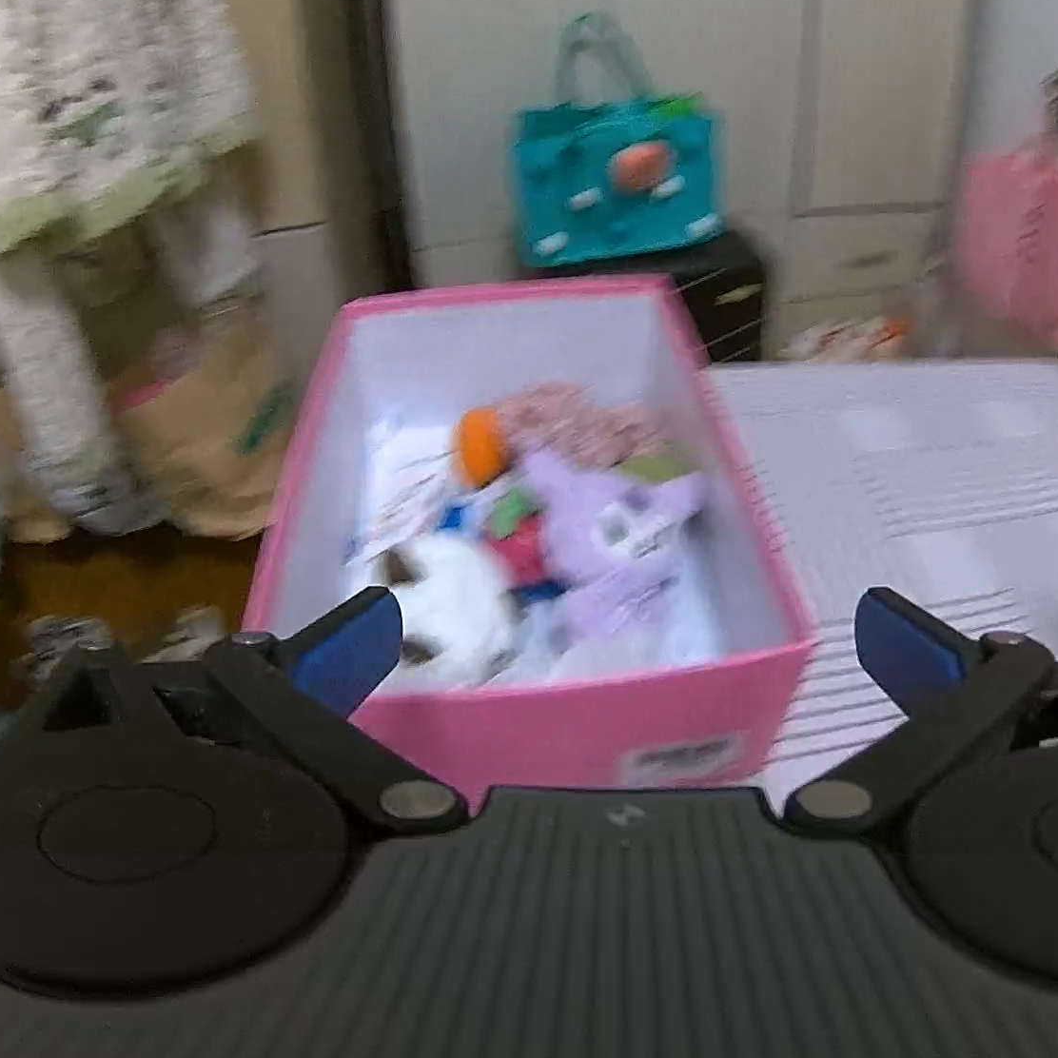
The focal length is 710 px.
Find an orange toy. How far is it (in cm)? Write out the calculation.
Location: (478, 441)
Edge pixels: (463, 415), (495, 479)
Apparent size = √((495 - 463)² + (479 - 415)²) = 72 px
Real size ≈ 4.7 cm
Depth = focal length × real size / apparent size = 710 × 4.7 / 72 = 46.3 cm
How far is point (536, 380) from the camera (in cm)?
48.0
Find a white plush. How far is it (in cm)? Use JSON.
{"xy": [461, 613], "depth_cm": 29.8}
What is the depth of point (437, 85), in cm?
98.5
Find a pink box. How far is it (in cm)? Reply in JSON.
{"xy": [576, 720], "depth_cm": 23.7}
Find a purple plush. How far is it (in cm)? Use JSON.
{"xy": [633, 537], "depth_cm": 33.3}
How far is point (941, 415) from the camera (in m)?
0.525
